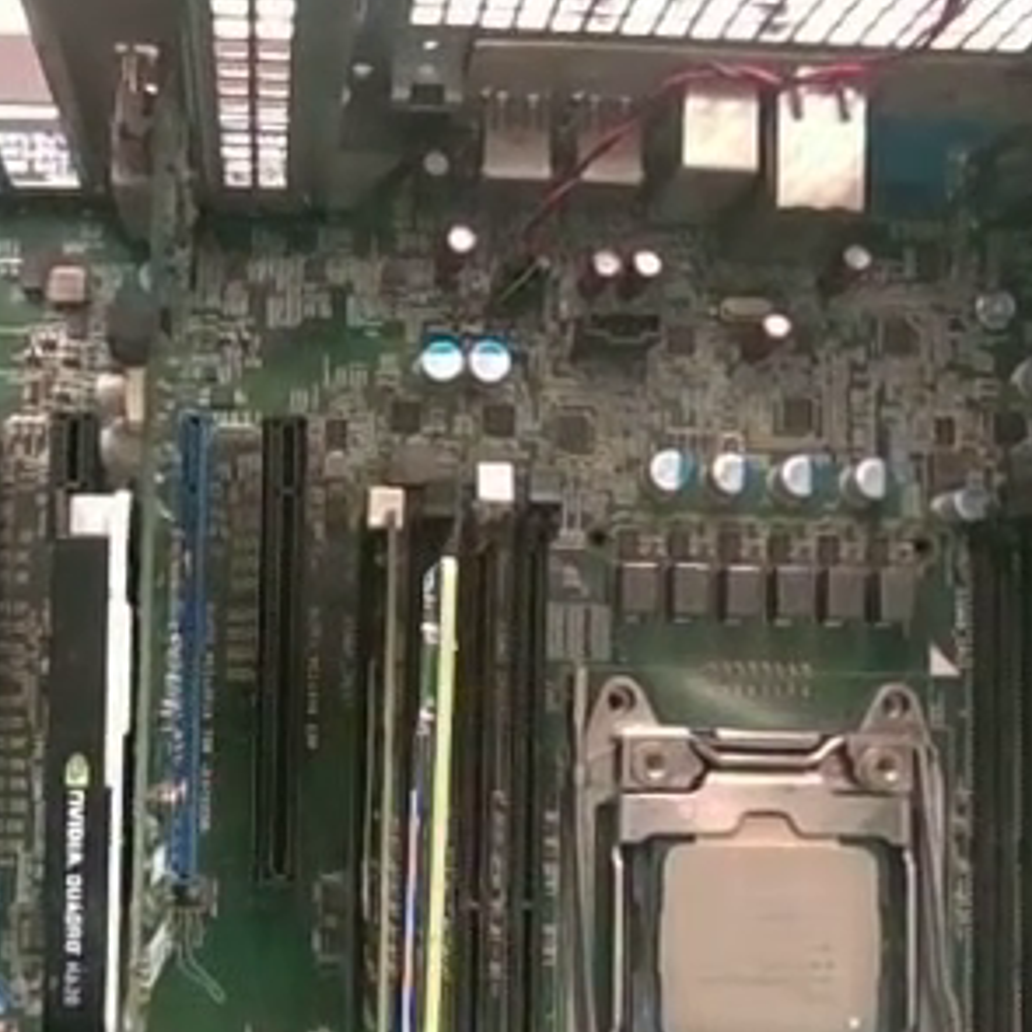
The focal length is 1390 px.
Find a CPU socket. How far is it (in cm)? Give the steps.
Position in the image: (764, 953)
Edges: (575, 941), (945, 937)
Size in the image = sqrt((945 - 575)**2 + (941 - 937)**2) = 370 px
Actual size ~ 7.4 cm
Distance from the camera = focal length * actual size / size in the image = 1390 * 7.4 / 370 = 27.8 cm
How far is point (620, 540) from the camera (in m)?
0.28
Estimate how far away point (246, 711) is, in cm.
27.2
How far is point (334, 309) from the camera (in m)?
0.28
